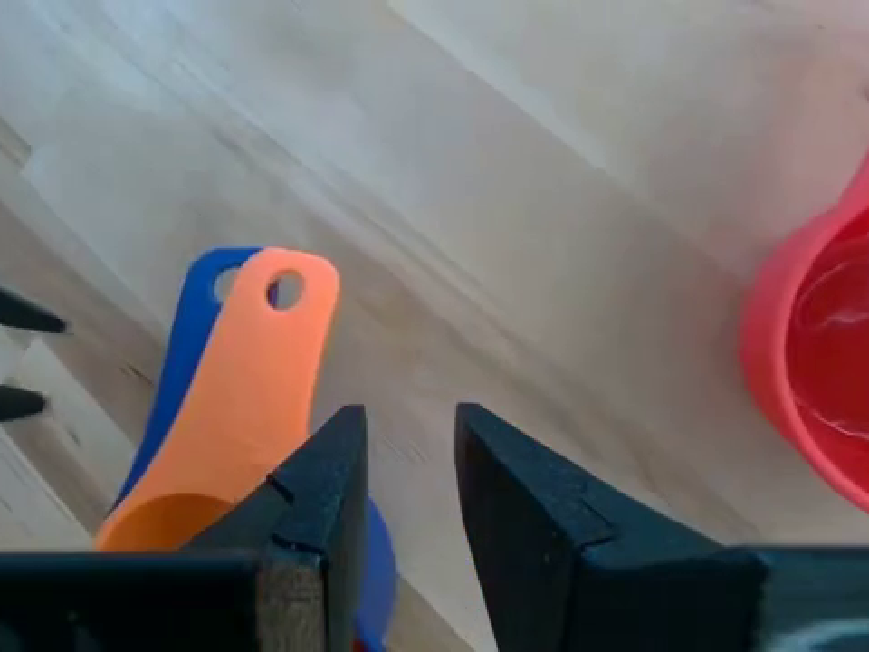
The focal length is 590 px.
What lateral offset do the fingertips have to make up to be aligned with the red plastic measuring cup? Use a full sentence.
Measured left/right from the fingertips, the red plastic measuring cup sits 111 millimeters right.
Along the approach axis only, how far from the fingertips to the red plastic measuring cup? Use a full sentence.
Along the tool axis, the red plastic measuring cup sits beyond the tool tip by 44 millimeters.
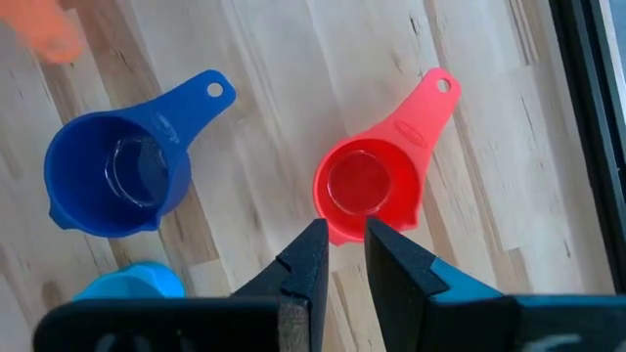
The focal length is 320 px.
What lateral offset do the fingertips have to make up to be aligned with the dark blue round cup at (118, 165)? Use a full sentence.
Measured left/right from the fingertips, the dark blue round cup at (118, 165) sits 175 millimeters left.
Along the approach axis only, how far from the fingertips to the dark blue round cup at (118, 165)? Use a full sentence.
Along the tool axis, the dark blue round cup at (118, 165) sits beyond the tool tip by 149 millimeters.
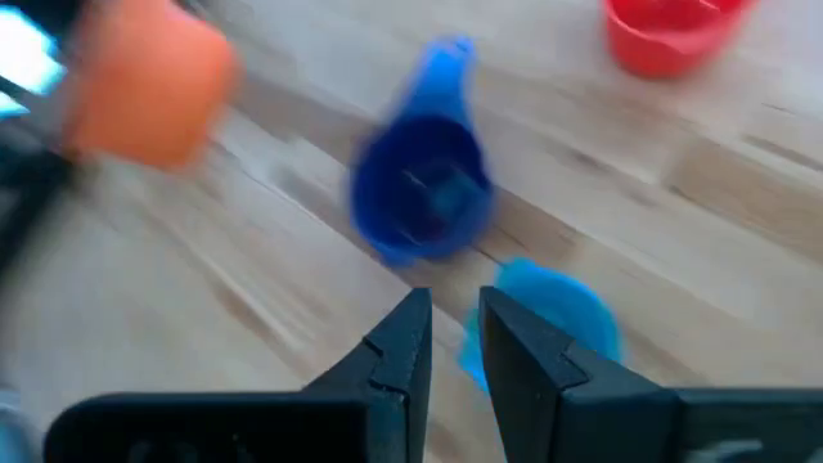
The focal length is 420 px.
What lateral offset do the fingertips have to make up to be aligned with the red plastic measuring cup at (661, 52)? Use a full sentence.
Measured left/right from the fingertips, the red plastic measuring cup at (661, 52) sits 118 millimeters right.
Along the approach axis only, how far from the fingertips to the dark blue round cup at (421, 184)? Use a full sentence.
Along the tool axis, the dark blue round cup at (421, 184) sits beyond the tool tip by 181 millimeters.
